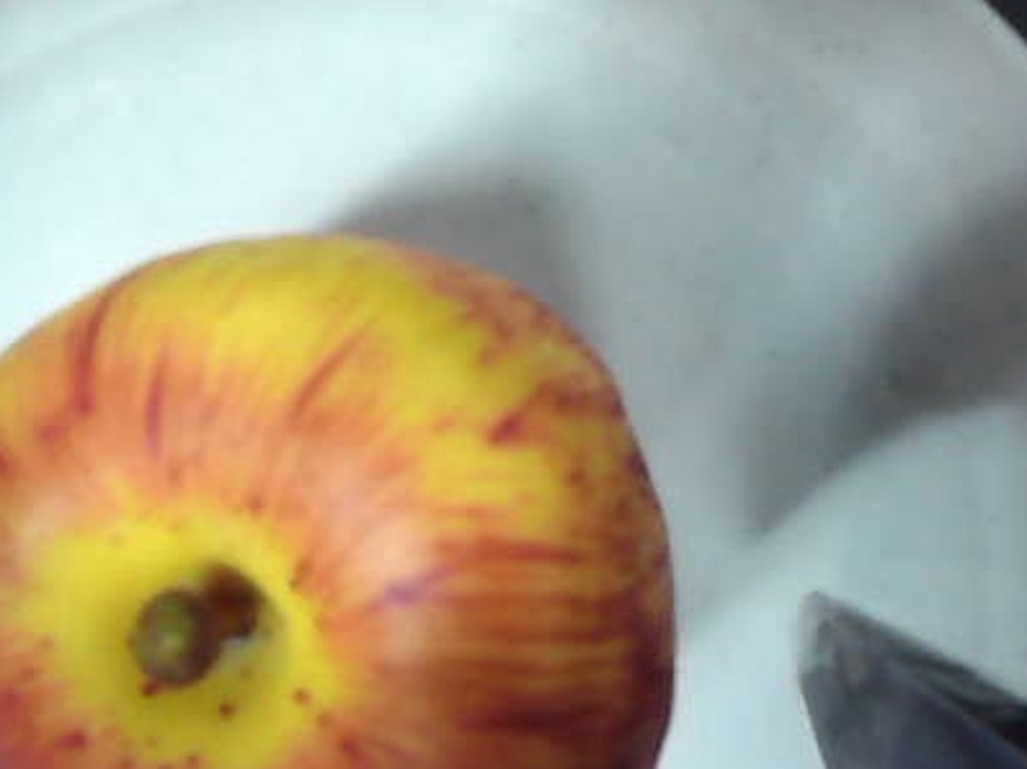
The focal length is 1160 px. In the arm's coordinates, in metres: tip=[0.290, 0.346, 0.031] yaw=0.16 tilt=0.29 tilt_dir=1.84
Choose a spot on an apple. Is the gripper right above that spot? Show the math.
Apple: at (269, 625)
Spot straight below the gripper: (404, 626)
Error right in the image ~ -0.009 m
Error up in the image ~ 0.013 m
Image right, in the arm's axes = (cos(yaw), sin(yaw)) = (cos(0.16), sin(0.16)) = (0.987, 0.159)
Image up, in the arm's axes = (-sin(yaw), cos(yaw)) = (-0.159, 0.987)
Move = error right * image right + error up * image up = -0.009 * (0.987, 0.159) + 0.013 * (-0.159, 0.987) = (-0.011, 0.011) m
New position = tip + move = (0.290, 0.346) + (-0.011, 0.011) = (0.279, 0.357) m
Length of the move = sqrt((-0.011)**2 + 0.011**2) = 0.016 m
Lined up (within 0.02 m)? 0.016 < 0.02, so yes
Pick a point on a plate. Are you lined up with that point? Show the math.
Plate: at (721, 99)
Spot straight below the gripper: (404, 626)
Error right in the image ~ 0.036 m
Error up in the image ~ 0.062 m
Image right, in the arm's axes = (cos(yaw), sin(yaw)) = (cos(0.16), sin(0.16)) = (0.987, 0.159)
Image up, in the arm's axes = (-sin(yaw), cos(yaw)) = (-0.159, 0.987)
Move = error right * image right + error up * image up = 0.036 * (0.987, 0.159) + 0.062 * (-0.159, 0.987) = (0.026, 0.067) m
New position = tip + move = (0.290, 0.346) + (0.026, 0.067) = (0.316, 0.413) m
Length of the move = sqrt(0.026**2 + 0.067**2) = 0.072 m
Lined up (within 0.02 m)? 0.072 >= 0.02, so no
